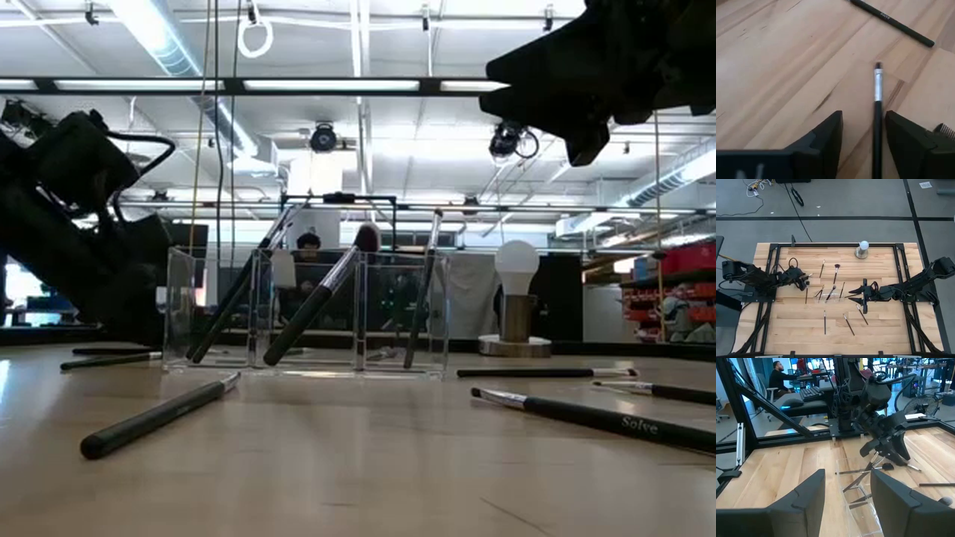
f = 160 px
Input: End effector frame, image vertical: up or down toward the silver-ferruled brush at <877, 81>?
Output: up
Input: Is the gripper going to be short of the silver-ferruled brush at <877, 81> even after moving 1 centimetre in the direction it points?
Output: yes
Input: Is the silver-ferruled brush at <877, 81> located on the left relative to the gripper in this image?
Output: no
